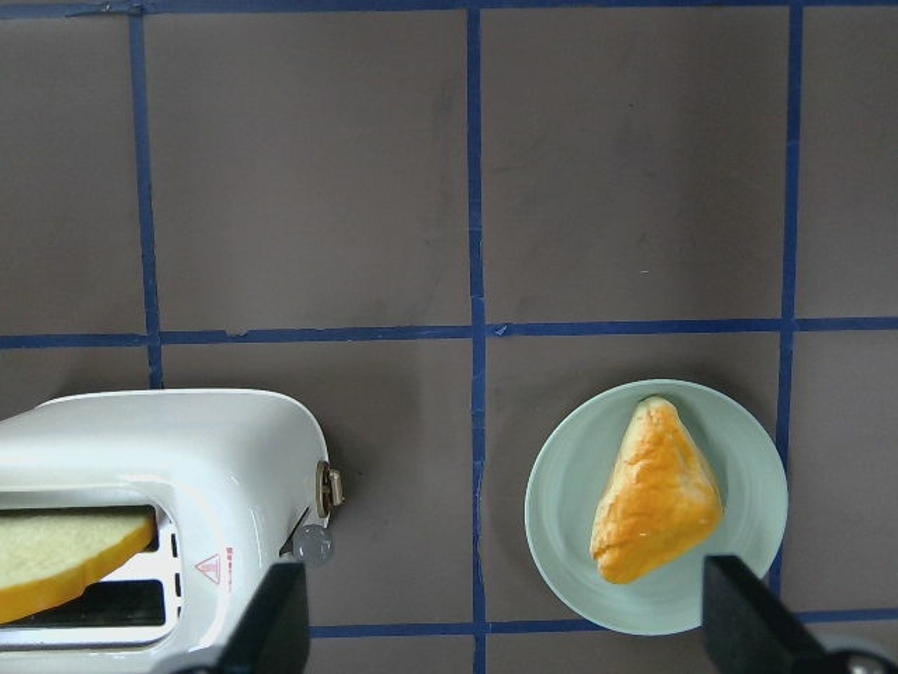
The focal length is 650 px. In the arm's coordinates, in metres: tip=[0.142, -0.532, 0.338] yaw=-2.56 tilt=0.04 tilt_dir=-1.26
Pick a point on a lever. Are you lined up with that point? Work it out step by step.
Lever: pixel (313, 545)
Where the gripper would land: (464, 390)
Error right in the image ≈ -0.089 m
Error up in the image ≈ -0.068 m
Image right, in the arm's axes = (cos(yaw), sin(yaw)) = (cos(-2.56), sin(-2.56)) = (-0.836, -0.549)
Image up, in the arm's axes = (-sin(yaw), cos(yaw)) = (0.549, -0.836)
Move = error right · image right + error up · image up = -0.089 · (-0.836, -0.549) + (-0.068) · (0.549, -0.836) = (0.037, 0.106) m
Target = tip + move = (0.142, -0.532) + (0.037, 0.106) = (0.179, -0.426) m
Length of the move = √(0.037² + 0.106²) = 0.112 m
Lined up (within 0.02 m)? 0.112 ≥ 0.02, so no
